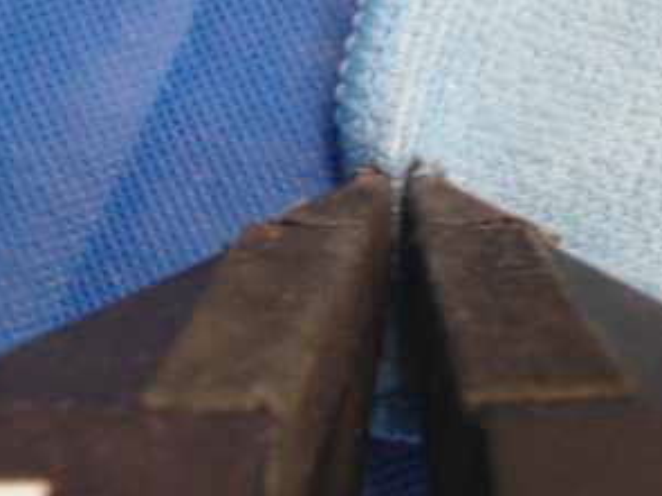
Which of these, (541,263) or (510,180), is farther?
(510,180)

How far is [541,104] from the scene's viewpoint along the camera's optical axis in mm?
162

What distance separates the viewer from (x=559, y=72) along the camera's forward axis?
0.533 ft

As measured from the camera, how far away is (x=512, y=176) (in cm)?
16.2

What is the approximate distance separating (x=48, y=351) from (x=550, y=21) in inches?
3.56

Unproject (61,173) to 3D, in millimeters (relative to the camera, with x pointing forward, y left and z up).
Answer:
(147, 28, 8)

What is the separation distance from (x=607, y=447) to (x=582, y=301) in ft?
0.097

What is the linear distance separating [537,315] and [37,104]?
69 millimetres

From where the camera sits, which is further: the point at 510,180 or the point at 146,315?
the point at 510,180

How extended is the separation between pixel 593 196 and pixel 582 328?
68mm

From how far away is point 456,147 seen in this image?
0.532ft

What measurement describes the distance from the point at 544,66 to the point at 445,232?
4.2 centimetres

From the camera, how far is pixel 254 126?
163mm

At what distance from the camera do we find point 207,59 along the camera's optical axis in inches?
5.83

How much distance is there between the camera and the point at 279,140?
0.539ft

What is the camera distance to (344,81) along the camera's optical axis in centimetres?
16.3

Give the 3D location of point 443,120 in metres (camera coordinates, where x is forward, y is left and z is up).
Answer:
(0.162, -0.013, 0.015)

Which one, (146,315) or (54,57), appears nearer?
(146,315)

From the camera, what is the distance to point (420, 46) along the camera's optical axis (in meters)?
0.163

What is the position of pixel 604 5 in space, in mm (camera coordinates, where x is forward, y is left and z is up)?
(163, -32, 28)
